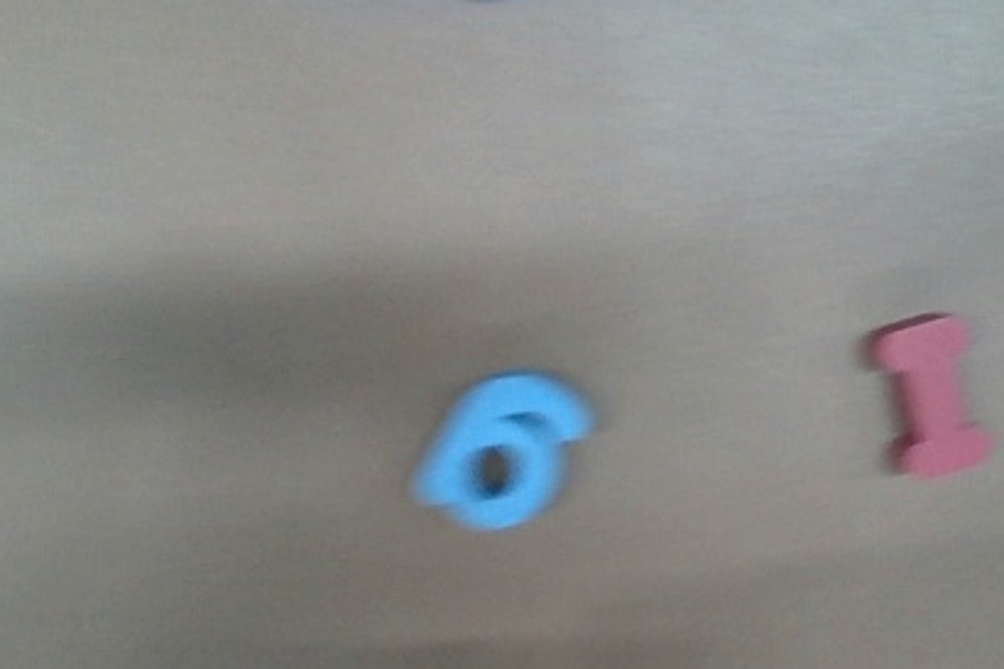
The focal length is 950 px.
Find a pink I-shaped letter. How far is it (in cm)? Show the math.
Pixel: (917, 349)
Opposite edges: (913, 318), (949, 471)
Size in pixels = √((949 − 913)² + (471 − 318)²) = 157 px
Real size ≈ 3.0 cm
Depth = focal length × real size / size in pixels = 950 × 3.0 / 157 = 18.2 cm
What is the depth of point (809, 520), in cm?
18.7
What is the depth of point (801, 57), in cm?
16.7
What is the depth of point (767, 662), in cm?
19.4
